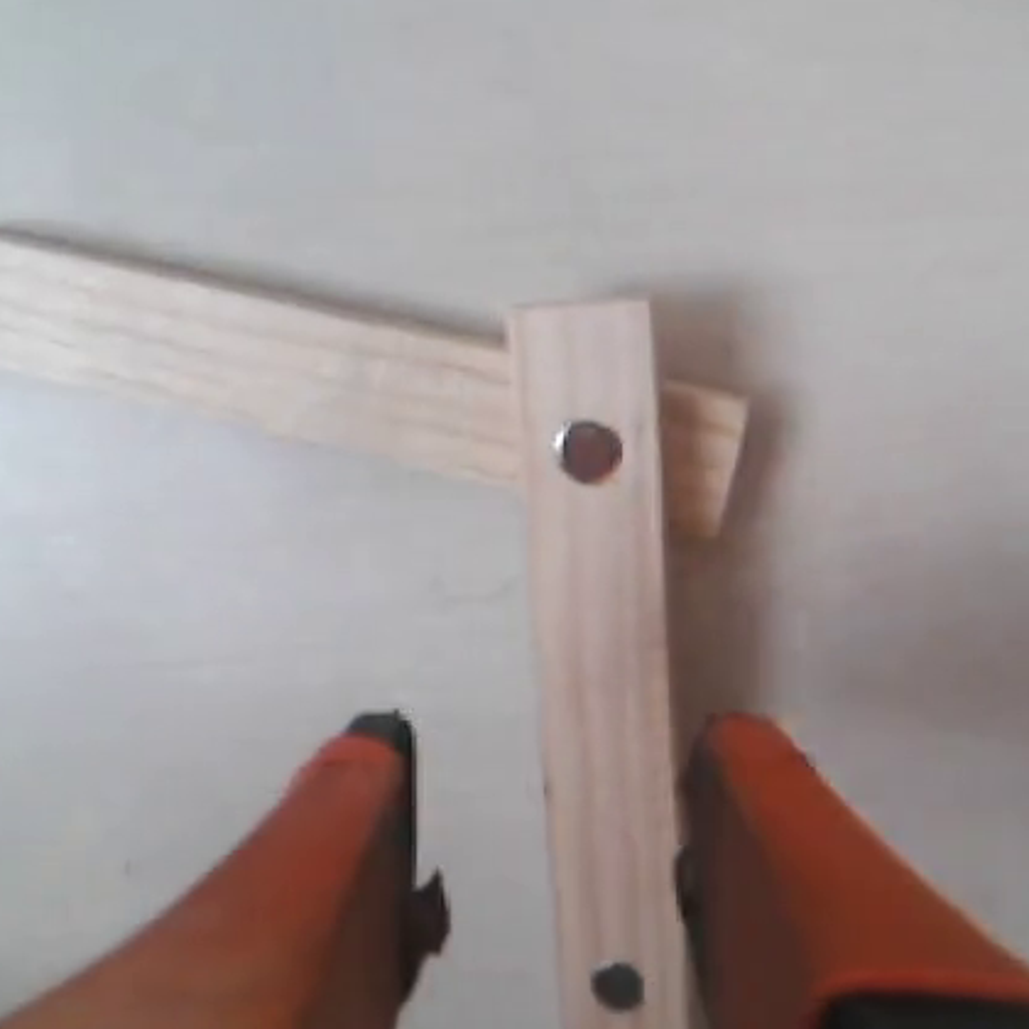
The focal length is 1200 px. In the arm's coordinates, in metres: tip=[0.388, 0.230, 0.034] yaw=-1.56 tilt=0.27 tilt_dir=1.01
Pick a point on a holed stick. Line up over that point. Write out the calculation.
Holed stick: pixel (596, 682)
Going straight down, the gripper lands at: (609, 700)
Gap right in the image ≈ -0.001 m
Gap up in the image ≈ 0.002 m
Image right, in the arm's axes = (cos(yaw), sin(yaw)) = (cos(-1.56), sin(-1.56)) = (0.011, -1.000)
Image up, in the arm's axes = (-sin(yaw), cos(yaw)) = (1.000, 0.011)
Move = gap right × image right + gap up × image up = -0.001 × (0.011, -1.000) + 0.002 × (1.000, 0.011) = (0.002, 0.001) m
Goal = tip + move = (0.388, 0.230) + (0.002, 0.001) = (0.390, 0.231) m
Distance to move = √(0.002² + 0.001²) = 0.002 m
Already lined up (within 0.02 m)? 0.002 < 0.02, so yes
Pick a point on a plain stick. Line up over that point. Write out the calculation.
Plain stick: pixel (241, 356)
Going straight down, the gripper lands at: (609, 700)
Gap right in the image ≈ -0.052 m
Gap up in the image ≈ 0.038 m
Image right, in the arm's axes = (cos(yaw), sin(yaw)) = (cos(-1.56), sin(-1.56)) = (0.011, -1.000)
Image up, in the arm's axes = (-sin(yaw), cos(yaw)) = (1.000, 0.011)
Move = gap right × image right + gap up × image up = -0.052 × (0.011, -1.000) + 0.038 × (1.000, 0.011) = (0.037, 0.052) m
Goal = tip + move = (0.388, 0.230) + (0.037, 0.052) = (0.425, 0.282) m
Distance to move = √(0.037² + 0.052²) = 0.064 m
Already lined up (within 0.02 m)? 0.064 ≥ 0.02, so no
